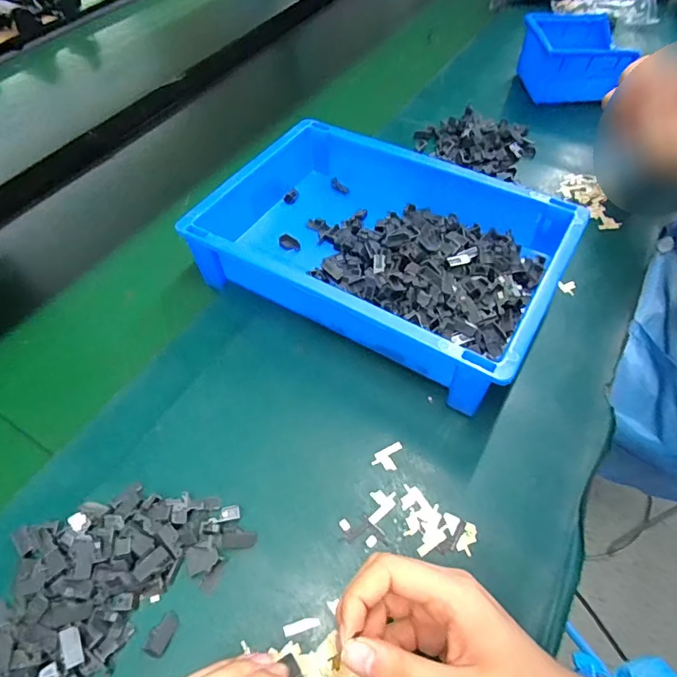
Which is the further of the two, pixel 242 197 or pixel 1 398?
pixel 242 197

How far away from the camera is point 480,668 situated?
229 millimetres

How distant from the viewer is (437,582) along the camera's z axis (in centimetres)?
24.5

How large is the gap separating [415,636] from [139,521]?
18.9 cm

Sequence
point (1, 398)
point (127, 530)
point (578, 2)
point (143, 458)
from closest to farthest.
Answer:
point (127, 530) < point (143, 458) < point (1, 398) < point (578, 2)

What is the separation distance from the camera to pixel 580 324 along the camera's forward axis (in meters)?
0.44

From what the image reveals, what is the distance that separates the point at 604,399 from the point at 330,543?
0.25 m

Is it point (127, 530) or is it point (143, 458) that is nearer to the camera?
point (127, 530)

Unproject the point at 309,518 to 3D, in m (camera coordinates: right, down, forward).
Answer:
(-0.020, 0.126, 0.331)

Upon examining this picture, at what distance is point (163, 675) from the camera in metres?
0.28

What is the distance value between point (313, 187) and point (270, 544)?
373mm

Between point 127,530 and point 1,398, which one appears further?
point 1,398

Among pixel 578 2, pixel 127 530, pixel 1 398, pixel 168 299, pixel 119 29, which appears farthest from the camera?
pixel 119 29

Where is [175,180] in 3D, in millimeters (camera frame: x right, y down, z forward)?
(-237, -230, 688)

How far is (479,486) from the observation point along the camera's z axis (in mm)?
352

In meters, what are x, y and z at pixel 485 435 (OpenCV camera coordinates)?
(0.116, 0.077, 0.373)

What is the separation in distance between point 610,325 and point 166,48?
974 millimetres

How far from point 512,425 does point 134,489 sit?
29.0cm

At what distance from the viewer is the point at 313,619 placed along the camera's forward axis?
0.974ft

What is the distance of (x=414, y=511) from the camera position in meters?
0.33

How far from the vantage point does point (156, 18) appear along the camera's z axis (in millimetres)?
946

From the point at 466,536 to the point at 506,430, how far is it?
0.310 feet

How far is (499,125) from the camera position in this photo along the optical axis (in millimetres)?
581
